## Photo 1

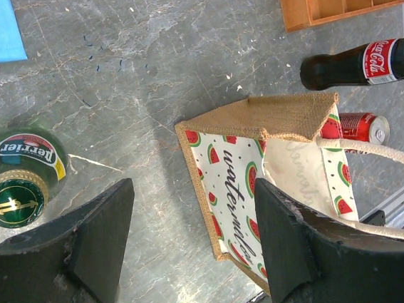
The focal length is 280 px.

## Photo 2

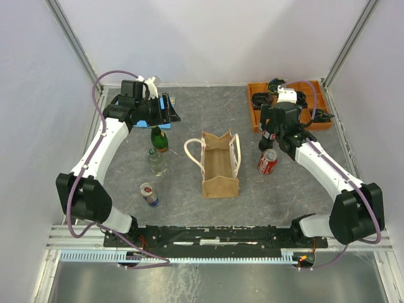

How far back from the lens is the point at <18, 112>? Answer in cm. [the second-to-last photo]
28.0
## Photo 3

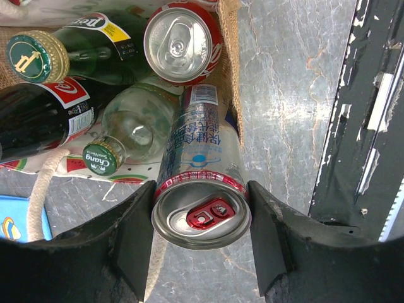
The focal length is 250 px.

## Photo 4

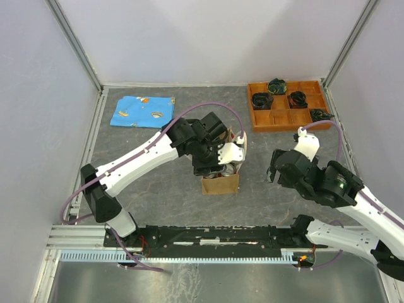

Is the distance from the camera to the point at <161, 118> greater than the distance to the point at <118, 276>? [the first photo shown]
yep
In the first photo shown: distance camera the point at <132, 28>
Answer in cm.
32.9
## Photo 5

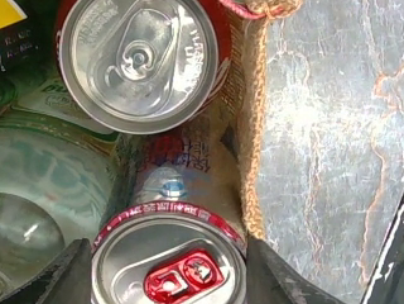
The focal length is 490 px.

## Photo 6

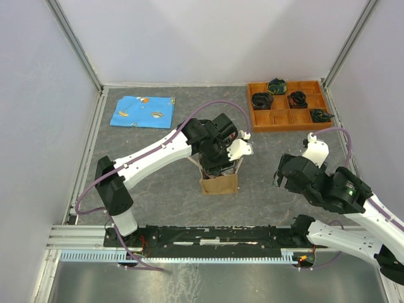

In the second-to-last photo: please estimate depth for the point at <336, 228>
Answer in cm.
33.2
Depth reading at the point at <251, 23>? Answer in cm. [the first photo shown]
41.7
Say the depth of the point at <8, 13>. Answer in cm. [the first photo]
26.0
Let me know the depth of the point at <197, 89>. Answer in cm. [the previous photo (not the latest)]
17.1
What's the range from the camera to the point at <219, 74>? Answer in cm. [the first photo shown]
39.8
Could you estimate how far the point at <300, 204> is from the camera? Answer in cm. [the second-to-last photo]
32.4
